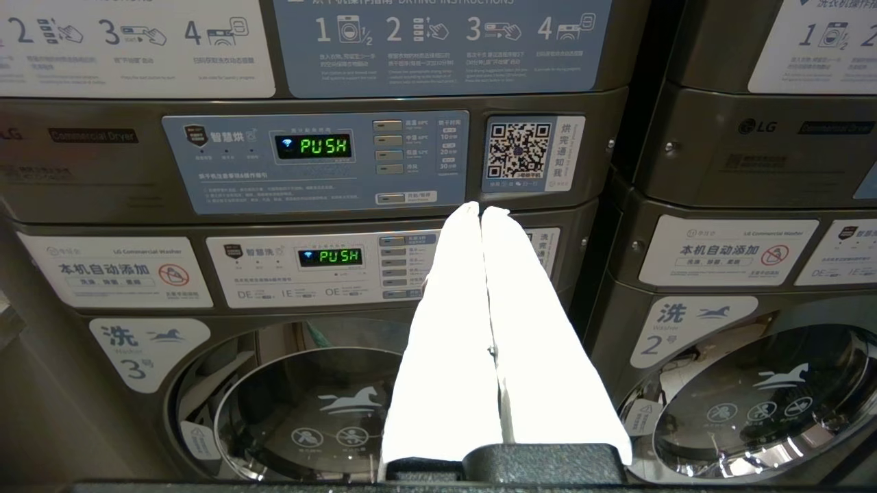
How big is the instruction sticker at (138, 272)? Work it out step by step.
True size ≈ 19.4 cm
Edge pixels: (41, 270), (200, 274)
Size in the image = √((200 - 41)² + (274 - 270)²) = 159 px
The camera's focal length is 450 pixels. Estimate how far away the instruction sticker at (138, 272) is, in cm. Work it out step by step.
Depth = focal length · true size / size in the image = 450 · 19.4 / 159 = 54.9 cm
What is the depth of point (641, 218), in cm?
55.5
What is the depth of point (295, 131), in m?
0.419
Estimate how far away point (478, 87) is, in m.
0.414
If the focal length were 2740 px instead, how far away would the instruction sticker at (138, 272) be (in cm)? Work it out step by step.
Depth = focal length · true size / size in the image = 2740 · 19.4 / 159 = 334.3 cm
